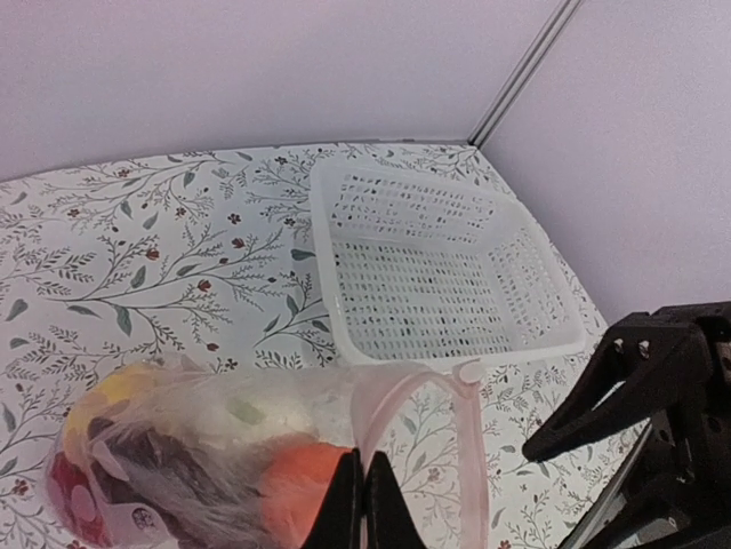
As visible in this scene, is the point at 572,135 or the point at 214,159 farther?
the point at 572,135

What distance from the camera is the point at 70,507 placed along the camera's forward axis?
0.181 m

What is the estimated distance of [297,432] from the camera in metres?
0.247

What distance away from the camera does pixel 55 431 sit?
0.260 meters

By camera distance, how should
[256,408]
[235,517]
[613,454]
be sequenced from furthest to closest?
[613,454] > [256,408] > [235,517]

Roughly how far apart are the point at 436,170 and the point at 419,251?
0.234m

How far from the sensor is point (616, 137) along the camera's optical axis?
63.1 centimetres

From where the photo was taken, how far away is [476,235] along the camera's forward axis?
59.7 centimetres

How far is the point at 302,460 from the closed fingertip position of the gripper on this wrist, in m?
0.157

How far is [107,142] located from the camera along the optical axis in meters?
0.434

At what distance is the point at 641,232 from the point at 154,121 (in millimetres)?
860

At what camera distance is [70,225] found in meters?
0.378

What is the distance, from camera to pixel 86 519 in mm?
178

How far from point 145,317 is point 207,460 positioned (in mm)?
201

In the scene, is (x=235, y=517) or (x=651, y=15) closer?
(x=235, y=517)

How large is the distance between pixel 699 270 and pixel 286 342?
732mm

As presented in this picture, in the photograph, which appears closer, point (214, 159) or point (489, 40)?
point (214, 159)

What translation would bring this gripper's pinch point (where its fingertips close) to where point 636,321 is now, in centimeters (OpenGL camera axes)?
(11.9, 2.9, -4.6)

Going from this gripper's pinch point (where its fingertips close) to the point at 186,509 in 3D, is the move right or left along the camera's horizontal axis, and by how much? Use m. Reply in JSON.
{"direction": "left", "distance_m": 0.112}

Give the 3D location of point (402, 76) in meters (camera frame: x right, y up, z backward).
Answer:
(0.071, 0.335, -0.617)

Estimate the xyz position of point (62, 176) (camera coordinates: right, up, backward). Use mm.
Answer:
(-403, 125, -408)

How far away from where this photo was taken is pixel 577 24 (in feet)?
2.029

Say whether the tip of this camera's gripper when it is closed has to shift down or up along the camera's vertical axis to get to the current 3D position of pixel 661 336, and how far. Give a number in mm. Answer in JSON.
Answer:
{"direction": "up", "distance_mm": 27}

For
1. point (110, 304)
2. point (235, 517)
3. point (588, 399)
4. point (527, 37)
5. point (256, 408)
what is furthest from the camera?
point (527, 37)

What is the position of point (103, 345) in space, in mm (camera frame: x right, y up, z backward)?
(-259, -76, -326)

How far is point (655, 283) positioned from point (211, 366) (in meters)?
0.780

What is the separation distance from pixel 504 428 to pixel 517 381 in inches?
3.10
